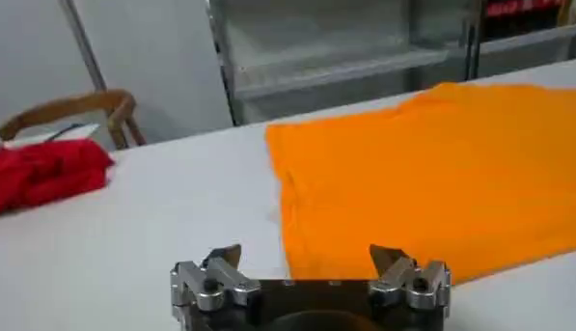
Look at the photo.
1. For point (x=394, y=215) and point (x=137, y=94), which is farther from the camera?
Point (x=137, y=94)
2. From where this photo was taken, how far away is point (x=565, y=166) (centimeters)? Roughly is fine. Write numbers in words.
Thirty-seven centimetres
3. What depth would a depth sensor at the camera report for point (x=431, y=24) (centimeters)? Roughly is fine. Write numbers in words.
One hundred forty-three centimetres
4. Distance of point (x=331, y=92) from the lens (centimeters)? Roughly is fine. Write numbers in words.
One hundred sixty-six centimetres
5. Give me the range from the camera to point (x=45, y=317). [centimeters] Roughly is fine. Write numbers in words.
Twenty-nine centimetres
